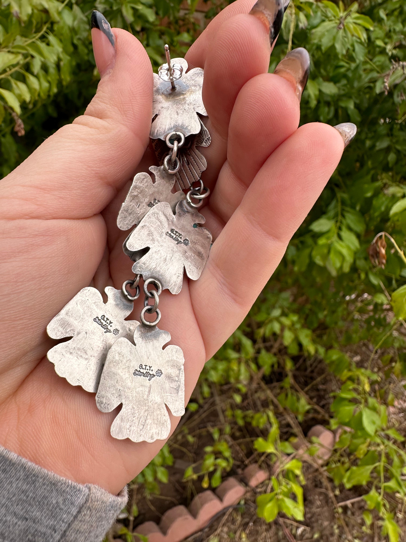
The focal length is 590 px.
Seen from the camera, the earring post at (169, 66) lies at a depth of 0.148 meters.
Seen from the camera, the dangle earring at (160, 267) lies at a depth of 0.142 meters.
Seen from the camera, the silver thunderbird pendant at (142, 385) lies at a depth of 0.135 meters.
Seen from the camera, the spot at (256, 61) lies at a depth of 0.129 meters.
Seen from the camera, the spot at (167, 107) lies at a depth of 0.149 meters.
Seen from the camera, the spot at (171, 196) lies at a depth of 0.150 meters.
